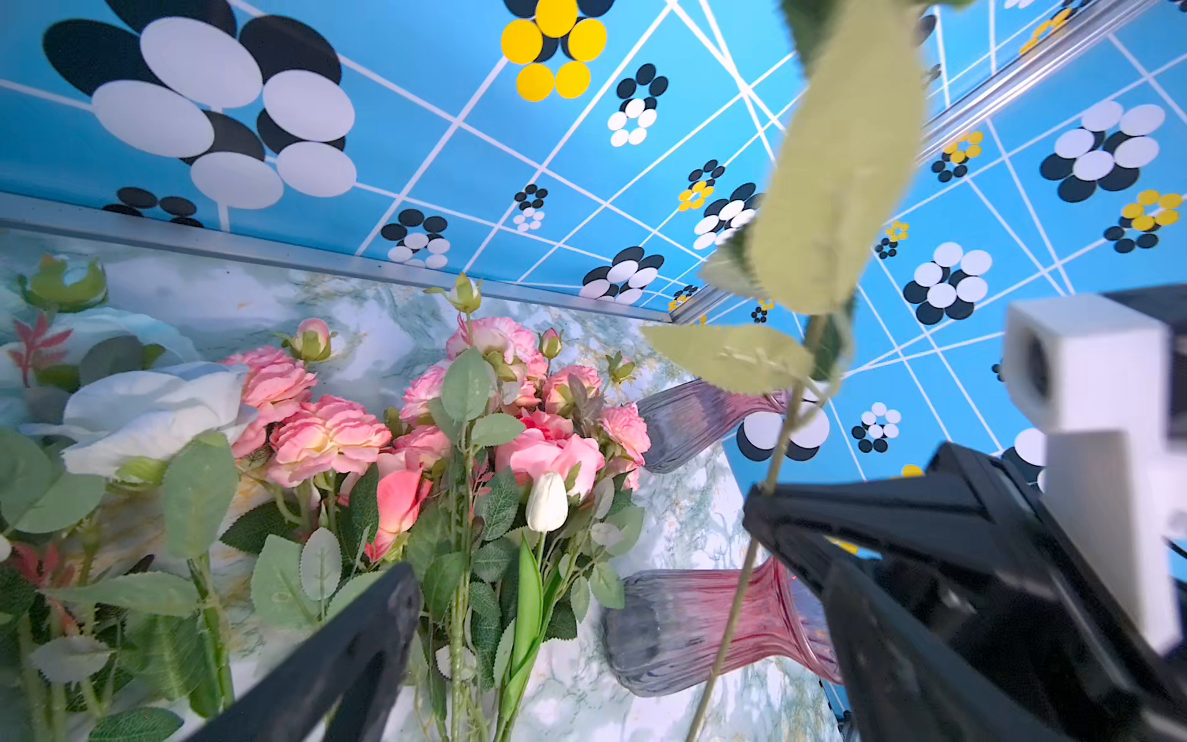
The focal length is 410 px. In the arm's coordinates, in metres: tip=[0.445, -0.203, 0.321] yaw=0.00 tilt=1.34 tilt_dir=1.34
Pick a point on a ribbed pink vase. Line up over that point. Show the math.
Ribbed pink vase: pixel (665, 632)
Spot straight below the gripper: (272, 709)
Offset right in the picture ≈ 0.266 m
Offset up in the picture ≈ 0.062 m
Picture right, in the arm's axes = (cos(yaw), sin(yaw)) = (cos(0.00), sin(0.00)) = (1.000, 0.000)
Picture up, in the arm's axes = (-sin(yaw), cos(yaw)) = (0.000, 1.000)
Move = offset right × picture right + offset up × picture up = 0.266 × (1.000, 0.000) + 0.062 × (0.000, 1.000) = (0.266, 0.062) m
Goal = tip + move = (0.445, -0.203) + (0.266, 0.062) = (0.711, -0.141) m
Distance to move = √(0.266² + 0.062²) = 0.273 m
Lined up already (within 0.02 m)? 0.273 ≥ 0.02, so no
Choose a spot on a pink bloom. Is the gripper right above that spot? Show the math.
Pink bloom: pixel (331, 436)
Spot straight below the gripper: (272, 709)
Offset right in the picture ≈ -0.045 m (measured in the arm's xy plane; from this camera angle, the point appears right of the landing spot)
Offset up in the picture ≈ 0.129 m
Picture right, in the arm's axes = (cos(yaw), sin(yaw)) = (cos(0.00), sin(0.00)) = (1.000, 0.000)
Picture up, in the arm's axes = (-sin(yaw), cos(yaw)) = (0.000, 1.000)
Move = offset right × picture right + offset up × picture up = -0.045 × (1.000, 0.000) + 0.129 × (0.000, 1.000) = (-0.045, 0.129) m
Goal = tip + move = (0.445, -0.203) + (-0.045, 0.129) = (0.400, -0.074) m
Distance to move = √((-0.045)² + 0.129²) = 0.137 m
Lined up (within 0.02 m)? 0.137 ≥ 0.02, so no
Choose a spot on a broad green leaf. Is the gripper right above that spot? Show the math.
Broad green leaf: pixel (199, 483)
Spot straight below the gripper: (272, 709)
Offset right in the picture ≈ -0.091 m
Offset up in the picture ≈ 0.076 m
Picture right, in the arm's axes = (cos(yaw), sin(yaw)) = (cos(0.00), sin(0.00)) = (1.000, 0.000)
Picture up, in the arm's axes = (-sin(yaw), cos(yaw)) = (0.000, 1.000)
Move = offset right × picture right + offset up × picture up = -0.091 × (1.000, 0.000) + 0.076 × (0.000, 1.000) = (-0.091, 0.076) m
Goal = tip + move = (0.445, -0.203) + (-0.091, 0.076) = (0.354, -0.127) m
Distance to move = √((-0.091)² + 0.076²) = 0.119 m
Lined up (within 0.02 m)? 0.119 ≥ 0.02, so no
